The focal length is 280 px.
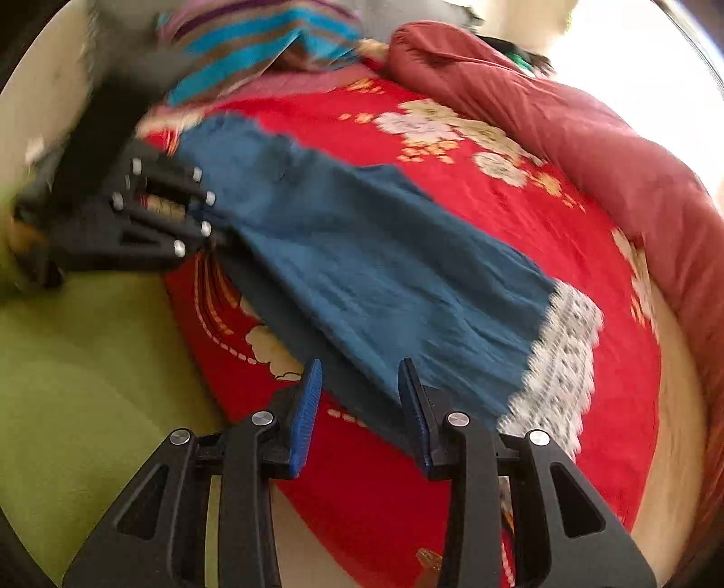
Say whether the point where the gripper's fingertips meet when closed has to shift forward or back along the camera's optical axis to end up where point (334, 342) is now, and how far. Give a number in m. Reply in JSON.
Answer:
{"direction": "forward", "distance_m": 0.032}

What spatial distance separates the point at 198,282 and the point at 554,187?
1.930 ft

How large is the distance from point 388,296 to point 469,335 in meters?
0.063

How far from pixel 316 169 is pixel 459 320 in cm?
18.8

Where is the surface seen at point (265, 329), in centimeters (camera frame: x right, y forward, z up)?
(-6.3, 17.7, -2.1)

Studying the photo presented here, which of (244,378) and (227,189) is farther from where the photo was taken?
(227,189)

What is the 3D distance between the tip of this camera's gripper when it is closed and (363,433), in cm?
4.3

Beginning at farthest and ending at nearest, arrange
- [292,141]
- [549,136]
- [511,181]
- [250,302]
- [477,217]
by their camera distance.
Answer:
1. [549,136]
2. [511,181]
3. [477,217]
4. [292,141]
5. [250,302]

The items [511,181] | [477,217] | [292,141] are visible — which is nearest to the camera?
[292,141]

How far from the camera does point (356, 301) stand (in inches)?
7.22

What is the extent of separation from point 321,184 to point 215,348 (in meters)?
0.167

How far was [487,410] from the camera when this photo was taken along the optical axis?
0.150m

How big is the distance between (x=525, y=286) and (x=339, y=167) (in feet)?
0.667

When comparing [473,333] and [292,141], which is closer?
[473,333]

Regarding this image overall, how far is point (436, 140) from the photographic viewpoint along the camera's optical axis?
0.419 meters

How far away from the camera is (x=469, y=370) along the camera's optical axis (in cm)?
16.6

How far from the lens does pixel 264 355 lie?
0.168 m

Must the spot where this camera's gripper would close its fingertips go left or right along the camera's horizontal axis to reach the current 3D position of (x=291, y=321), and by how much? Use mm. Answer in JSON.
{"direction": "left", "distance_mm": 45}

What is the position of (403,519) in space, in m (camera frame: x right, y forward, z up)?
(0.024, 0.117, -0.124)

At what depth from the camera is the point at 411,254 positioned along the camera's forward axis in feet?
0.709

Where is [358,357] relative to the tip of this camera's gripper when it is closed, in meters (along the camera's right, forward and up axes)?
(-0.002, 0.024, 0.003)

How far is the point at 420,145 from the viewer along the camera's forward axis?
39.3 cm

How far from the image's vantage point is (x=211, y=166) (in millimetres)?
235

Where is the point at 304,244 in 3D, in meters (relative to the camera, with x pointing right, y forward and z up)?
(-0.043, 0.211, 0.042)

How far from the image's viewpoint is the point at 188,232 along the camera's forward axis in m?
0.135
